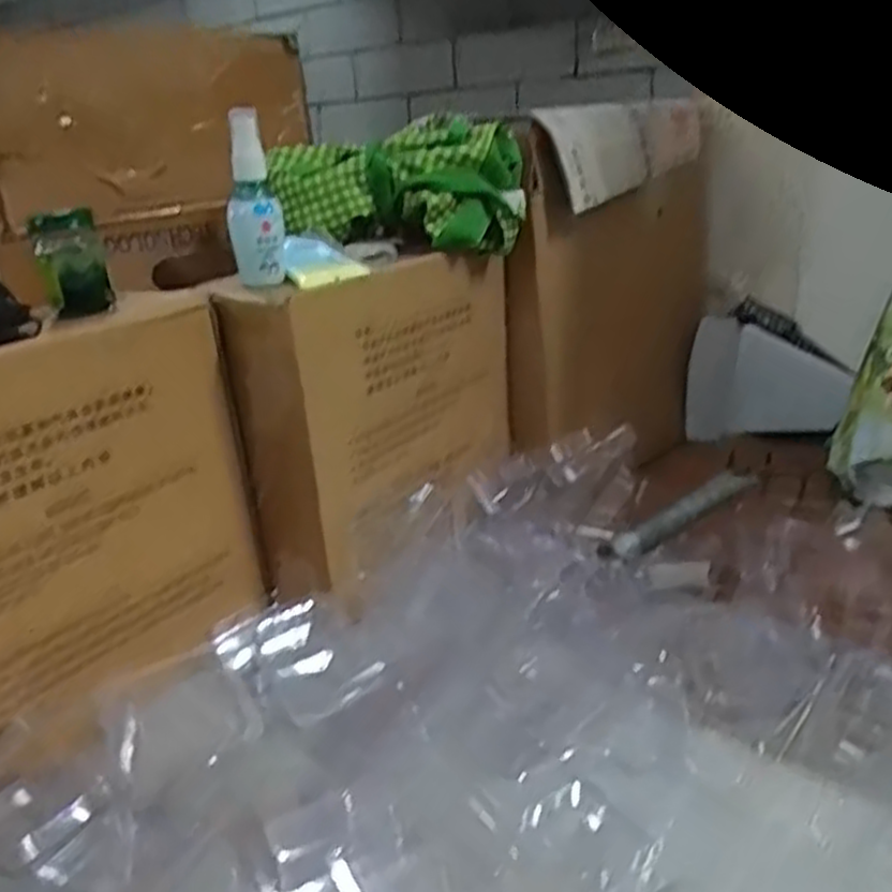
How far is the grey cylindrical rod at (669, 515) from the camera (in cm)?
68.1
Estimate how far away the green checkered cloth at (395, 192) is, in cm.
70.8
